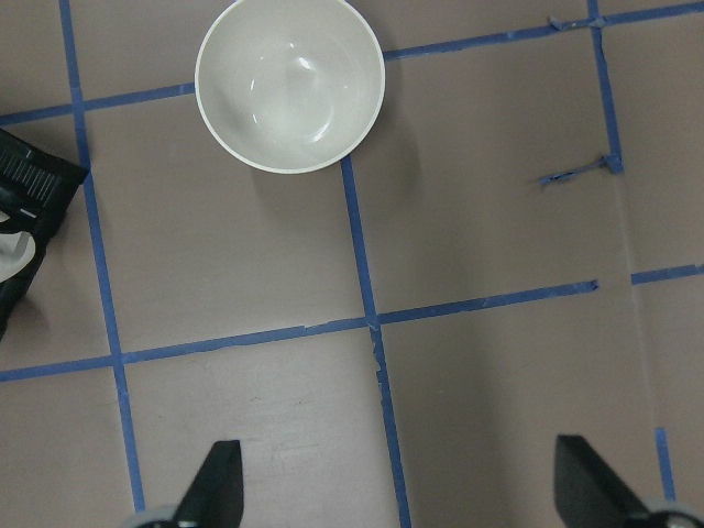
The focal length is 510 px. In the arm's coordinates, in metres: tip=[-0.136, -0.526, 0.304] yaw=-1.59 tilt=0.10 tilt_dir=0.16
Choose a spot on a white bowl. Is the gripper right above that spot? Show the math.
White bowl: at (290, 83)
Going straight down, the gripper lands at: (377, 321)
Offset right in the image ≈ -0.075 m
Offset up in the image ≈ 0.218 m
Image right, in the arm's axes = (cos(yaw), sin(yaw)) = (cos(-1.59), sin(-1.59)) = (-0.019, -1.000)
Image up, in the arm's axes = (-sin(yaw), cos(yaw)) = (1.000, -0.019)
Move = offset right × image right + offset up × image up = -0.075 × (-0.019, -1.000) + 0.218 × (1.000, -0.019) = (0.219, 0.071) m
Goal = tip + move = (-0.136, -0.526) + (0.219, 0.071) = (0.083, -0.455) m
Length of the move = √(0.219² + 0.071²) = 0.230 m
Lined up (within 0.02 m)? 0.230 ≥ 0.02, so no
